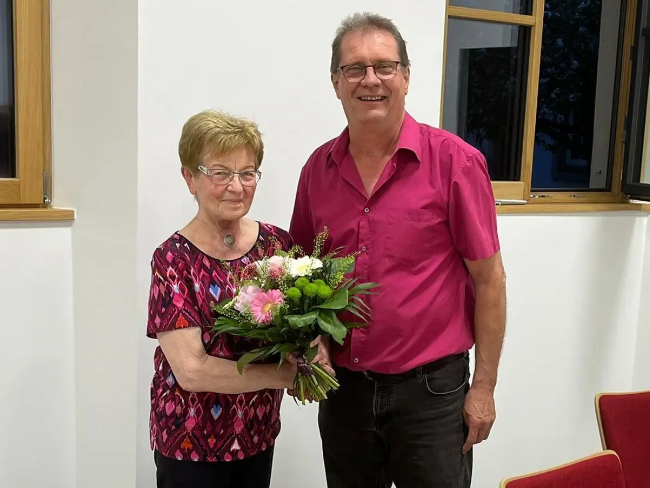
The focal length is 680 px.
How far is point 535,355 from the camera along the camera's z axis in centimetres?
327

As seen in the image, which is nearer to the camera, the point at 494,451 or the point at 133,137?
the point at 133,137

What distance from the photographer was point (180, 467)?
1697 mm

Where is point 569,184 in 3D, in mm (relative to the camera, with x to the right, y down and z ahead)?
(1281, -314, 3565)

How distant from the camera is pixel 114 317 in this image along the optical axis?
7.78 ft

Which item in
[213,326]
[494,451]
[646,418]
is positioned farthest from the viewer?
[494,451]

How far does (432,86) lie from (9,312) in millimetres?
1802

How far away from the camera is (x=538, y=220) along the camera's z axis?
3176 mm

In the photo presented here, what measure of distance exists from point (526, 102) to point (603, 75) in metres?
0.58

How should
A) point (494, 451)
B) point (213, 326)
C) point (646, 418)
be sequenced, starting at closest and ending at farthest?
point (213, 326), point (646, 418), point (494, 451)

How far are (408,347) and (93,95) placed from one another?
138 cm

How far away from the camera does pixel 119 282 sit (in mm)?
2337

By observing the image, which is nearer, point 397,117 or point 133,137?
point 397,117

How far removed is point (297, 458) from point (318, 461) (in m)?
0.09

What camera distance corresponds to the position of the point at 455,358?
186cm

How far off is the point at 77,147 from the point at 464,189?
4.65 feet

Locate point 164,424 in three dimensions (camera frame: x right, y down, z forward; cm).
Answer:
(-40, 45, 171)

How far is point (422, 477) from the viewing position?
1813mm

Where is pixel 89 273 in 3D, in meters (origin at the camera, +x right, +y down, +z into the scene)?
(-0.83, 0.10, 2.41)

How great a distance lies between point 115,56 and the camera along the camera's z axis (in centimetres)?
225

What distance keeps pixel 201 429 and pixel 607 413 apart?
1.21 m

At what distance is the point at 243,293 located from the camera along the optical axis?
1.55 m

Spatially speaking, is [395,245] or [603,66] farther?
[603,66]
